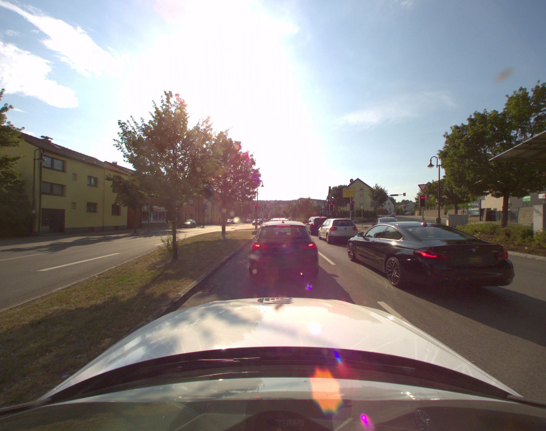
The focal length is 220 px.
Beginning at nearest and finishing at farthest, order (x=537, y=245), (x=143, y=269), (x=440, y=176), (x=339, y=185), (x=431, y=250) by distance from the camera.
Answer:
(x=431, y=250) < (x=143, y=269) < (x=537, y=245) < (x=440, y=176) < (x=339, y=185)

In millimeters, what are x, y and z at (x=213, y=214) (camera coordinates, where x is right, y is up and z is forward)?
(-17651, 291, 63554)

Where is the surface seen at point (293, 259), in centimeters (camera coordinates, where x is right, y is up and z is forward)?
(48, -102, 502)

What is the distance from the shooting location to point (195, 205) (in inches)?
2004

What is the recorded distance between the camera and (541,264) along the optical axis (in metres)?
6.48

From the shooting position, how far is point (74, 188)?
811 inches

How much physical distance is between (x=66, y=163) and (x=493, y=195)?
33737 millimetres

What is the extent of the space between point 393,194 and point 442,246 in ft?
178

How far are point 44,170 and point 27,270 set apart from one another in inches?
667

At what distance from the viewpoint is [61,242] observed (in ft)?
47.5

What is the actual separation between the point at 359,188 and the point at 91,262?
70571 mm

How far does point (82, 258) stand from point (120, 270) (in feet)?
14.1

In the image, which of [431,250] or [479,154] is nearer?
[431,250]

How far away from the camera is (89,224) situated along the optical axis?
73.2 feet

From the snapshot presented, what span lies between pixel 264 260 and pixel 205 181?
396 centimetres

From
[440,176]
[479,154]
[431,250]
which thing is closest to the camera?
[431,250]

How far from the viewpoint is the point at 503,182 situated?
40.9ft

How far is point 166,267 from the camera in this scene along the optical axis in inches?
241

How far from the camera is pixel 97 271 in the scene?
620 cm

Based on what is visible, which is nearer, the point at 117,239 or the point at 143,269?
the point at 143,269

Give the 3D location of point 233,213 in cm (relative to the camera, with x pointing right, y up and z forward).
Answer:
(-1379, 80, 7583)

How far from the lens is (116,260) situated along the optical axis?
7.92 m

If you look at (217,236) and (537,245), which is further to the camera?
(217,236)
